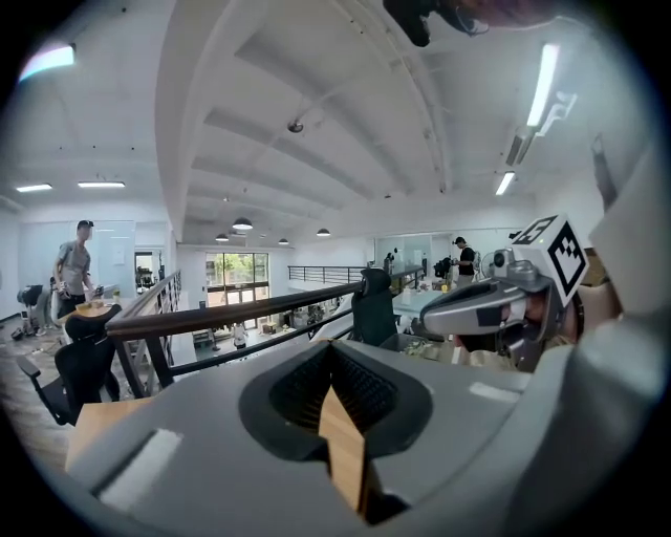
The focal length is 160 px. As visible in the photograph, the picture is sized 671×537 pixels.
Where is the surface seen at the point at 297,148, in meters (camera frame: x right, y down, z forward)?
(-0.767, -2.641, 3.049)

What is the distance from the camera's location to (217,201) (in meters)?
4.46

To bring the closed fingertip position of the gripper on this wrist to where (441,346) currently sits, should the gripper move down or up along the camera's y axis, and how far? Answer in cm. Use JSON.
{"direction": "down", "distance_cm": 48.5}

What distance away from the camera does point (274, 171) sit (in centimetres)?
378.4

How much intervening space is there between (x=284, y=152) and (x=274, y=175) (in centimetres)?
125.3

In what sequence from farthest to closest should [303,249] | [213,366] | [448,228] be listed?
[303,249], [448,228], [213,366]

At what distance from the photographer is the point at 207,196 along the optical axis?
12.767 feet

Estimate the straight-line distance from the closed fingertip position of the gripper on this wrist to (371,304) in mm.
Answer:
932

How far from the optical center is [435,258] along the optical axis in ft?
16.57

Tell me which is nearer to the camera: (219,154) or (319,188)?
(219,154)

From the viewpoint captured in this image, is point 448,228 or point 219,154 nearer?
point 219,154

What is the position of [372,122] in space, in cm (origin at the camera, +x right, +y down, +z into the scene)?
(73.5, -255.2, 219.4)

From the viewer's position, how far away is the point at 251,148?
275.4 centimetres

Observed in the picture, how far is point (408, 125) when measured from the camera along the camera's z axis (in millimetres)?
2118

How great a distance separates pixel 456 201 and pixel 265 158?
5582 millimetres

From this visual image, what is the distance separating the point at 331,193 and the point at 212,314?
556.9cm

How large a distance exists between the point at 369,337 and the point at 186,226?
729.5 cm

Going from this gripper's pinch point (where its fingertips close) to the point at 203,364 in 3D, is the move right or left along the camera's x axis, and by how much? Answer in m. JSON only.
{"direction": "left", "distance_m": 0.559}

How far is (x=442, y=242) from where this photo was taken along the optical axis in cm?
486.2

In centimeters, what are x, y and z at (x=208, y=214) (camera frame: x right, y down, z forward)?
(-473.8, -196.8, 503.8)

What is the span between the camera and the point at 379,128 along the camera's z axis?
2333mm

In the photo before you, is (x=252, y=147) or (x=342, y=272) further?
(x=342, y=272)

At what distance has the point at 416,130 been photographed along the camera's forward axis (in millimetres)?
2191

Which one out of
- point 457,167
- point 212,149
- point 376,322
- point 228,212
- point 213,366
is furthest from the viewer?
point 228,212

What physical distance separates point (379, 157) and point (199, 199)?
17.865 ft

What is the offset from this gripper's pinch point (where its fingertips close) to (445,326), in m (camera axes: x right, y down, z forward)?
(0.099, 0.004, 0.015)

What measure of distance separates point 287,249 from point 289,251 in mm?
147
